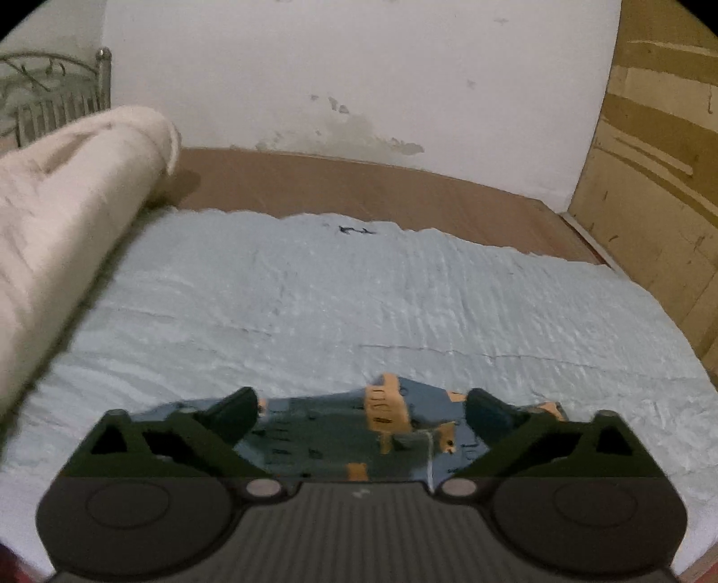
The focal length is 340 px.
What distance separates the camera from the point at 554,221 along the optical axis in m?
1.069

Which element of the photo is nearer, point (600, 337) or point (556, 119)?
point (600, 337)

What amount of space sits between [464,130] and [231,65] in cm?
98.9

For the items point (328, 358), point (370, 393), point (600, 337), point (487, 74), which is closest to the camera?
point (370, 393)

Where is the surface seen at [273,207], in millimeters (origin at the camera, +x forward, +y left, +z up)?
(785, 228, 253)

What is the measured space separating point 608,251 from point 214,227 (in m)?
1.286

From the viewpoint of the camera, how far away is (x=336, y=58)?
100.3 centimetres

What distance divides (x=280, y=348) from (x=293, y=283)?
126 millimetres

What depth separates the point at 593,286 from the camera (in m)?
0.596

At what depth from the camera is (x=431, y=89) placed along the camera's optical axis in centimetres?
106.4

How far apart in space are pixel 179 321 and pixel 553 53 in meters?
1.542

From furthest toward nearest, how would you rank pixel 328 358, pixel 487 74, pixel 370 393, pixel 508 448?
pixel 487 74
pixel 328 358
pixel 370 393
pixel 508 448

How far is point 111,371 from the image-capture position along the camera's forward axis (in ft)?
0.976

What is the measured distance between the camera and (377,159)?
126.4 centimetres

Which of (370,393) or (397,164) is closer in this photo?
(370,393)

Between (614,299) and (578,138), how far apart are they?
98.5 cm

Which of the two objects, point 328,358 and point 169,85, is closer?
point 328,358

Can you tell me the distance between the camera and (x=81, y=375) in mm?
281

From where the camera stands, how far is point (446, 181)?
1.187 m

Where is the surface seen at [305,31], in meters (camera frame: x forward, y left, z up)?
(0.924, 0.223, 1.059)

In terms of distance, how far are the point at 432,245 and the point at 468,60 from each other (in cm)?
95.3

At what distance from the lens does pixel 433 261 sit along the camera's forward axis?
562 millimetres

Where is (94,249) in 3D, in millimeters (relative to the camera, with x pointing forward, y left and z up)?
(372, 406, 90)
